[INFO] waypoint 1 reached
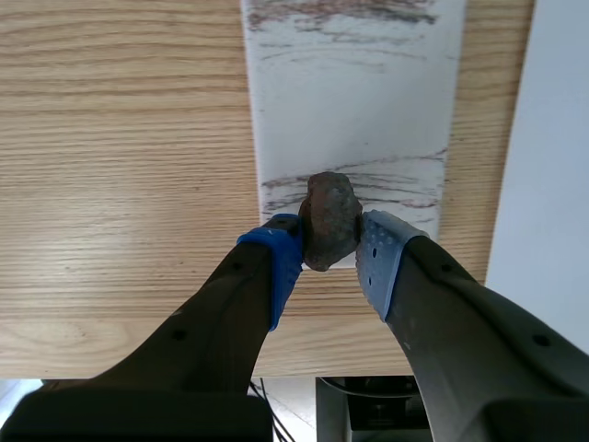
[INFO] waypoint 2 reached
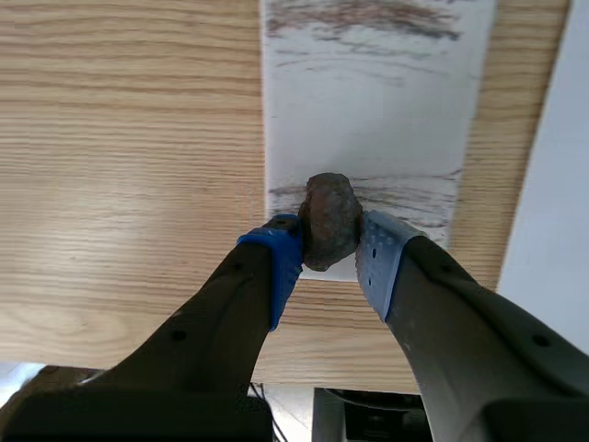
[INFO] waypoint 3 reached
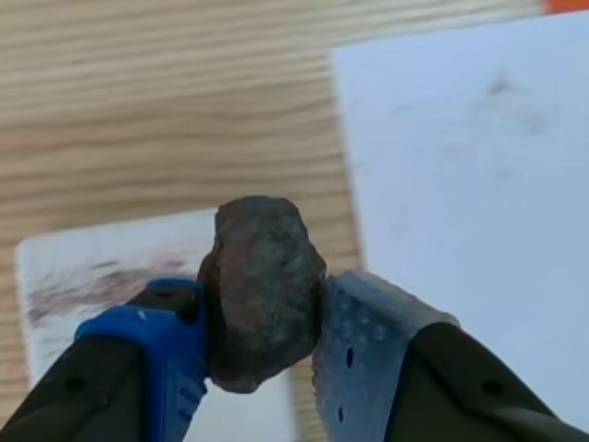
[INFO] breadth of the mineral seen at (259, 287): 0.8in
